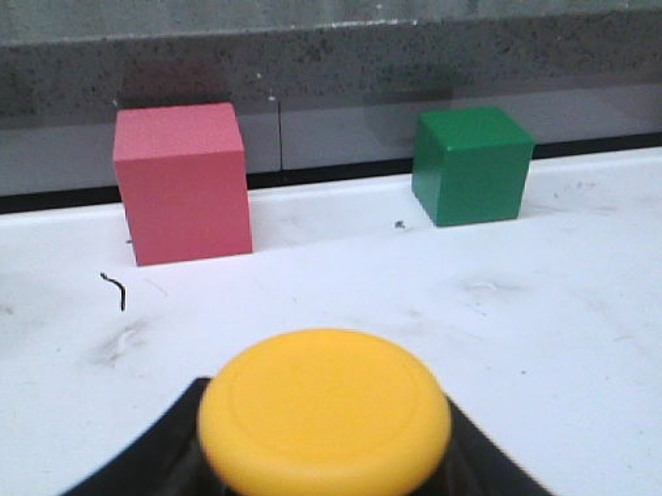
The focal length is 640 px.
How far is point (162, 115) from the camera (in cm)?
32.9
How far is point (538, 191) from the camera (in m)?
0.389
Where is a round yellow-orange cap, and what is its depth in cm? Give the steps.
Position in the image: (324, 418)
Endpoints: (199, 423), (449, 423)
Apparent size = 449 − 199 = 250 px
Real size ≈ 3.7 cm
Distance = focal length × real size ÷ apparent size = 640 × 3.7 ÷ 250 = 9.5 cm
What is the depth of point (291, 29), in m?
0.339
